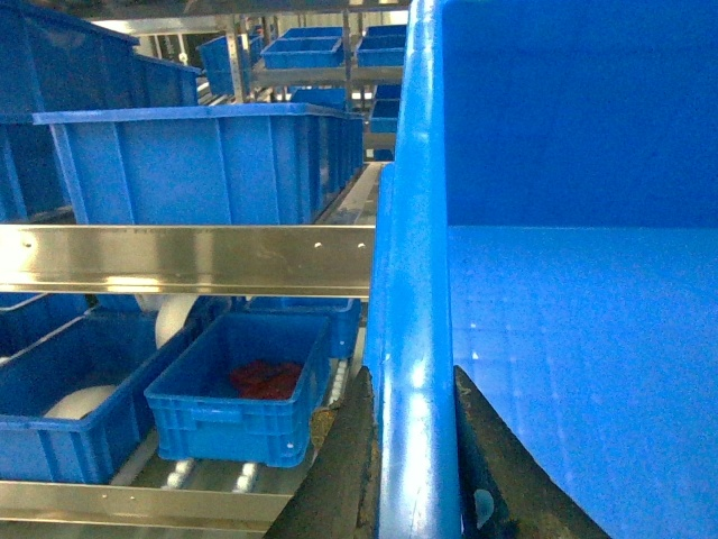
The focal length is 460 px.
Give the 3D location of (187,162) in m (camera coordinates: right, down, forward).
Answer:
(-0.231, -0.150, 0.574)

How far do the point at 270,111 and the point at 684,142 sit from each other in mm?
438

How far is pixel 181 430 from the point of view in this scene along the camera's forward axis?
0.94 metres

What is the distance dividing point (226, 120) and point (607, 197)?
1.451 feet

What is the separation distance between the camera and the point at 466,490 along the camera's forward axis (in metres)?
0.09

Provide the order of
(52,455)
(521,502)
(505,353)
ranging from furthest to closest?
(52,455) > (505,353) > (521,502)

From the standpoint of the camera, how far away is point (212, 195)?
1.929 feet

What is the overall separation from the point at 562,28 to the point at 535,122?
45 mm

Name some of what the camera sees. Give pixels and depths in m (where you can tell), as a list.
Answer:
- smaller blue bin (242,394)
- large blue box (202,163): 0.572 m

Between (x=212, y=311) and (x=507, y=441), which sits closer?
(x=507, y=441)

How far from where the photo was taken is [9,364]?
1029mm

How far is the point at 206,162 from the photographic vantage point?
0.57 metres

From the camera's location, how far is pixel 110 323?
1201 mm

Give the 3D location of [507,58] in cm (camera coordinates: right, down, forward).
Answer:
(6.4, -10.4, 21.3)

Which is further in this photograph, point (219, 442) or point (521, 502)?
point (219, 442)

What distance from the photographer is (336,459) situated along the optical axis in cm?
7.2

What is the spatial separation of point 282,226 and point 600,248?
0.38m

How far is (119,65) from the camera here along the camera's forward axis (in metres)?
0.93
